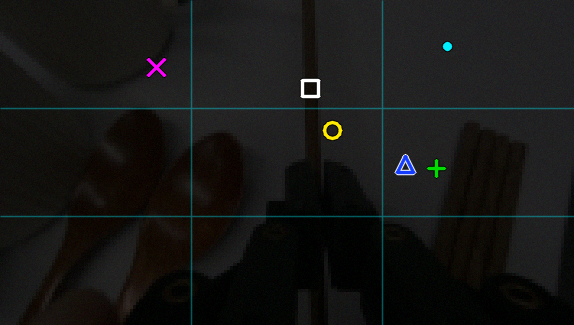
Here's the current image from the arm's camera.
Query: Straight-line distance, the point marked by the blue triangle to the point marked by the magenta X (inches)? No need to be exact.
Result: 6 in
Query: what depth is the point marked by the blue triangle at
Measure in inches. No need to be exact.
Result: 6 in
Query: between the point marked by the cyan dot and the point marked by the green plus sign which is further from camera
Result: the point marked by the cyan dot
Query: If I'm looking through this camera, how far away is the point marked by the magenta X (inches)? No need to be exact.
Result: 8 in
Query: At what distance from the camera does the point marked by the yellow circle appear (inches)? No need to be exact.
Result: 6 in
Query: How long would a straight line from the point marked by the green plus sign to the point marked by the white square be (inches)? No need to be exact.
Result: 3 in
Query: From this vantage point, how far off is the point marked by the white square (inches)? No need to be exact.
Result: 5 in
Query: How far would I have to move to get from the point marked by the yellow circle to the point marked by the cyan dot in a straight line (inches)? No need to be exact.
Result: 4 in
